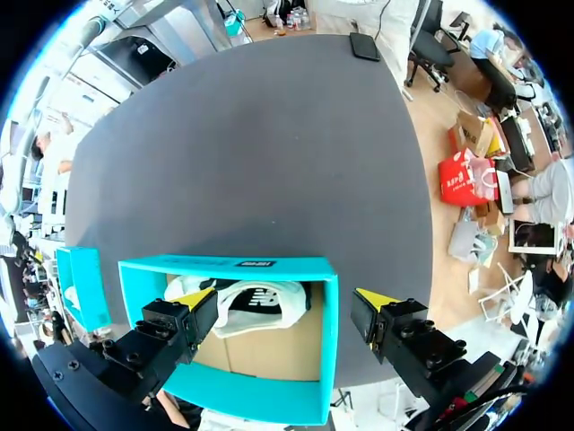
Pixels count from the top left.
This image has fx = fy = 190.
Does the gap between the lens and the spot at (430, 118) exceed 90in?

no

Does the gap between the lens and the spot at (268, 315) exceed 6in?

yes

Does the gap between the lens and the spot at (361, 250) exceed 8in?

yes

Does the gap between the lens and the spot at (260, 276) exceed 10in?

no

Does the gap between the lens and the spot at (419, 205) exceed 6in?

yes

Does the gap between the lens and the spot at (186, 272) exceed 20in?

no

